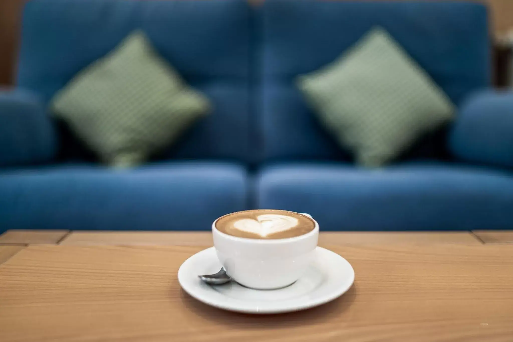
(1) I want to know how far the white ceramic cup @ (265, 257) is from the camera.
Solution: 0.528 m
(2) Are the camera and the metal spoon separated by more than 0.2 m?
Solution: Yep
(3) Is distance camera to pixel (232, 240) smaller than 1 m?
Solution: Yep
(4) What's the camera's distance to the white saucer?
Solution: 0.514 m
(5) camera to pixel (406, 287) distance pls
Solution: 0.561 m
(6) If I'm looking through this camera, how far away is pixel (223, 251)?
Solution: 0.547 m
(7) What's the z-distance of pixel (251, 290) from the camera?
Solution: 0.547 m
